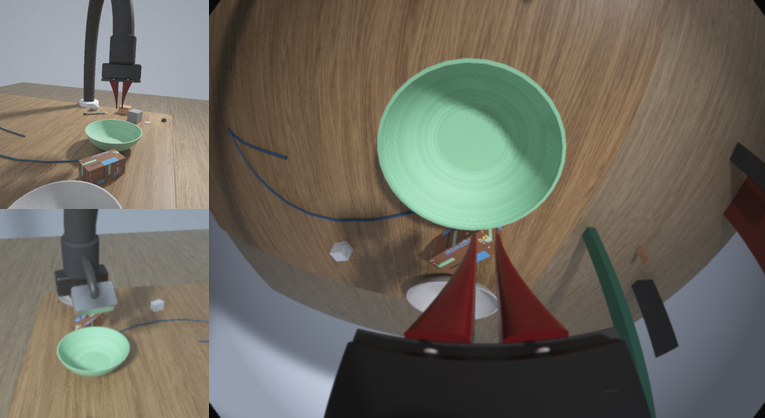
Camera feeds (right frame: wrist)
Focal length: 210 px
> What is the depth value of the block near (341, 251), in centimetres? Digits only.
27.7
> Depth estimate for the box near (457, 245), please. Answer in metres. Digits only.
0.235
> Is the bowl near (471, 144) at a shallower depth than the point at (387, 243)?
Yes.
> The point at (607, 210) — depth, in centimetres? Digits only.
137.9
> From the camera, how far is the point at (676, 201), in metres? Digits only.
1.314
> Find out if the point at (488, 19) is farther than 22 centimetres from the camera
No.
